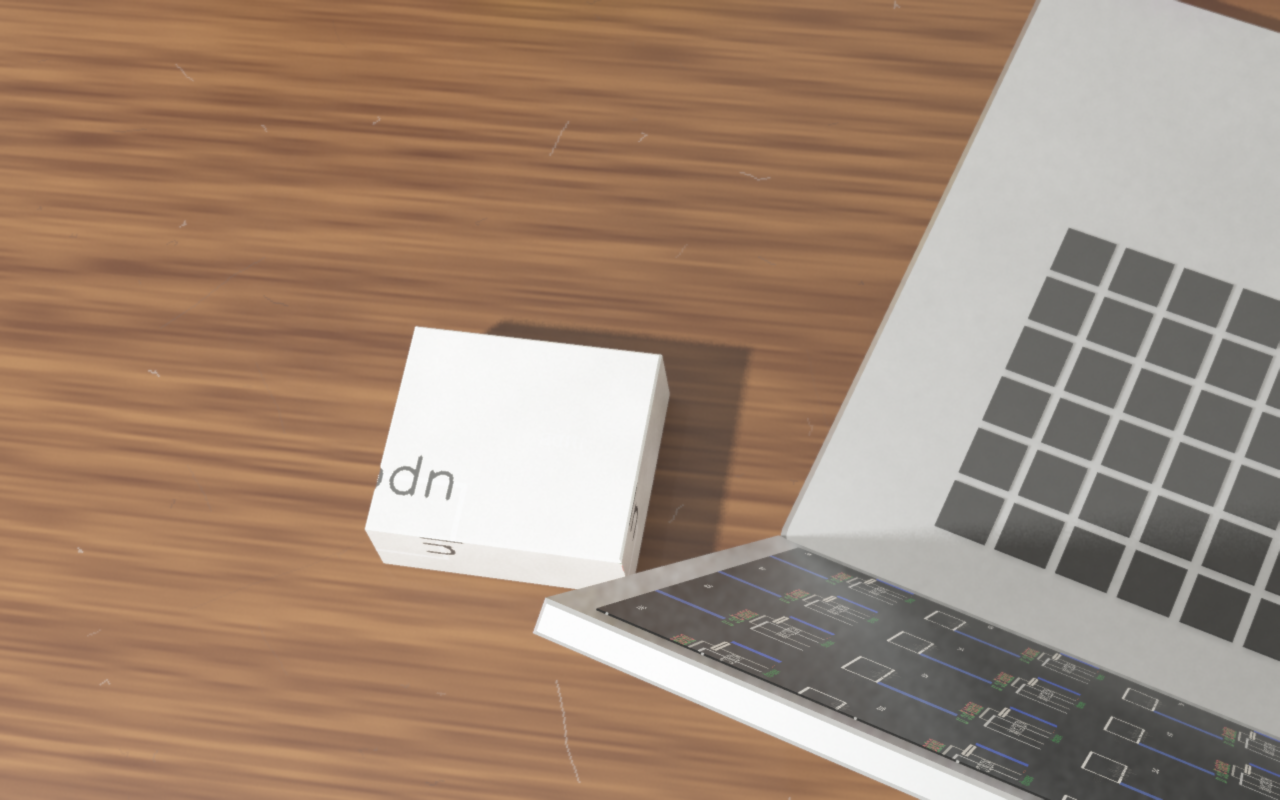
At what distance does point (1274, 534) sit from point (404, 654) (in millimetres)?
262

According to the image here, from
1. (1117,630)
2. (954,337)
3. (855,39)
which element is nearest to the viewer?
(1117,630)

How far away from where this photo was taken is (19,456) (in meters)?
0.71

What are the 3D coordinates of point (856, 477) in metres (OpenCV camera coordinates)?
(0.066, 0.024, 0.664)

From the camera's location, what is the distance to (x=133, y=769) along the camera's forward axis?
65.9cm

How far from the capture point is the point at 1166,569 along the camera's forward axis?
64.1 centimetres

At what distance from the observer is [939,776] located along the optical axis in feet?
1.42

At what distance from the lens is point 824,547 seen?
25.80 inches

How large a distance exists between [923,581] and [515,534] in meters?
0.12

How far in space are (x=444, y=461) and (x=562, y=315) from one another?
77 millimetres

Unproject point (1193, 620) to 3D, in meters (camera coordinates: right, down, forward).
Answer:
(0.160, 0.064, 0.633)

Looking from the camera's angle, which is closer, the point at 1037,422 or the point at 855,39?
the point at 1037,422

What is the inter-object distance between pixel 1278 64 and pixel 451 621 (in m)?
0.32

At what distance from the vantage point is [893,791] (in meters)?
0.63

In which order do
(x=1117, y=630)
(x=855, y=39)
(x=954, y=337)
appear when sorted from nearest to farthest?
(x=1117, y=630), (x=954, y=337), (x=855, y=39)

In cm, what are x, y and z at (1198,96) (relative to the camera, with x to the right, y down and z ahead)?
(18.2, -9.9, 71.1)

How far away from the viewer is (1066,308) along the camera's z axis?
0.68 metres

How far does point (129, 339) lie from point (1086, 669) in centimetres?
32.9

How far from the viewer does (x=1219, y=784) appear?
1.681 feet

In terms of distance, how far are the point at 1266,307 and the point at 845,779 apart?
19.6 centimetres

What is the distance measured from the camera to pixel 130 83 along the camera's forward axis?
0.77 m

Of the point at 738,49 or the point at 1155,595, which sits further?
the point at 738,49

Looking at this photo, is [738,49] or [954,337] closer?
[954,337]
